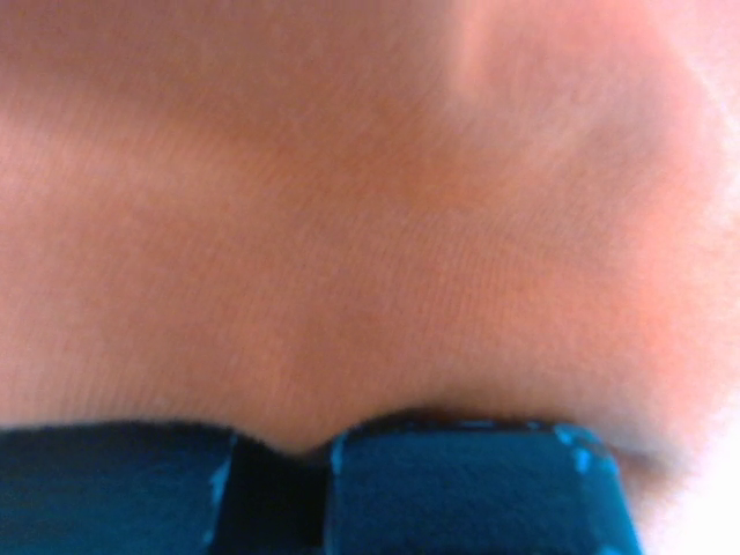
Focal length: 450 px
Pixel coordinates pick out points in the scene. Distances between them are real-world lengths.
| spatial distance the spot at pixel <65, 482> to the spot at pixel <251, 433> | 1.3 centimeters. |
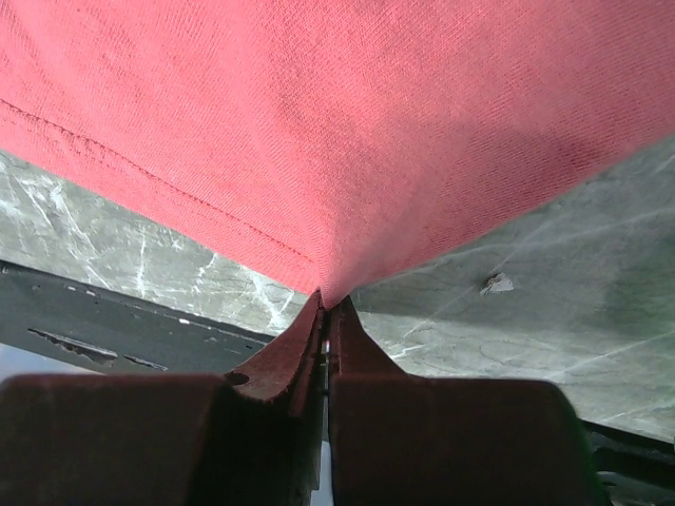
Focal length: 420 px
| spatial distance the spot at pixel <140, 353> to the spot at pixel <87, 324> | 3.4 centimeters. |
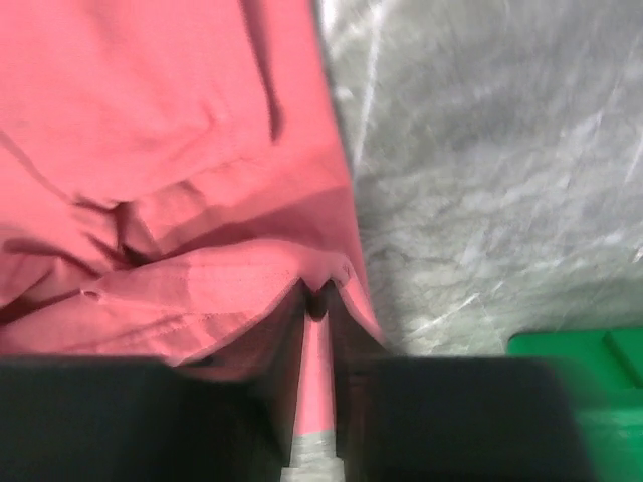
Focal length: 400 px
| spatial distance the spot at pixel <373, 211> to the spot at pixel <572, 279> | 11.9 centimeters. |
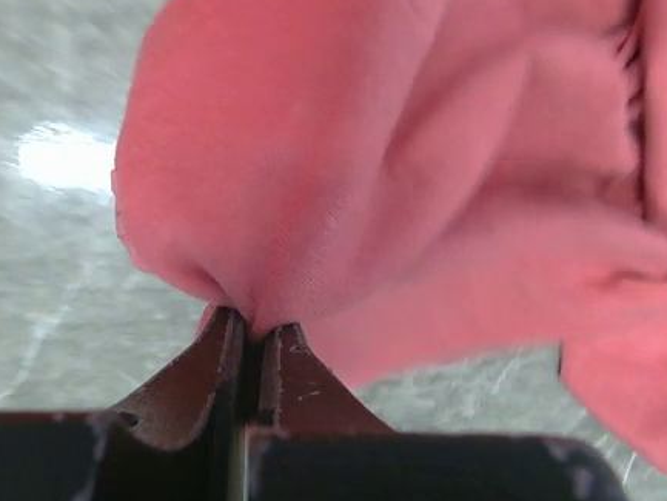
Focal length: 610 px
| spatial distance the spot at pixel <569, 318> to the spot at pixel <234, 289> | 25.9 centimeters. |
